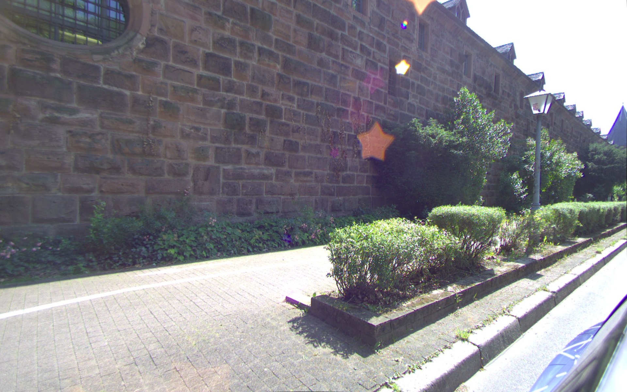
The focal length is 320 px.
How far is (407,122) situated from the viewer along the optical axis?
36.6 ft

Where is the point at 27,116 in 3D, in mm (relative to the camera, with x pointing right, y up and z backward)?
(-4616, 1195, -5305)

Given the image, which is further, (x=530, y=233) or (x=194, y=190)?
(x=194, y=190)

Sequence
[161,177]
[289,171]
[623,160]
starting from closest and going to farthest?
[161,177] < [289,171] < [623,160]

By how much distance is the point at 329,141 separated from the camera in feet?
32.3

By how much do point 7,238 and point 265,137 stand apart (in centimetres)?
526

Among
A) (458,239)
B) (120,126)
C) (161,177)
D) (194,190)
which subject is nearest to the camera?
(458,239)

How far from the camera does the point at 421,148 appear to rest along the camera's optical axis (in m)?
11.0

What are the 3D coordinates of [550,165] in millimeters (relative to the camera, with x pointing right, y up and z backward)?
(13426, 1427, -18057)

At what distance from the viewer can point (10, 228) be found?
17.2ft

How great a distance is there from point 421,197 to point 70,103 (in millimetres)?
9632

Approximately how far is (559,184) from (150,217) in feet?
81.6

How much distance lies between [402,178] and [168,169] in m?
7.34

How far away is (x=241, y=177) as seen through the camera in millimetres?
7924

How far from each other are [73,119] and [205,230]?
293cm

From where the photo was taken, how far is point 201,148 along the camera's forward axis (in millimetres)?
7199

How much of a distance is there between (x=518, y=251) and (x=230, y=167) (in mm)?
6284

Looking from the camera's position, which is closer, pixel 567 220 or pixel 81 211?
pixel 81 211

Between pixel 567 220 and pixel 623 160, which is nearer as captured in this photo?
pixel 567 220

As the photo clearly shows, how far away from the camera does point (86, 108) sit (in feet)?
19.0

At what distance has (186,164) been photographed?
7.04 m

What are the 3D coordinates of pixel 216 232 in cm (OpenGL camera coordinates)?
(-180, -75, -627)

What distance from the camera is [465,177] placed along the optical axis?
12.5 m
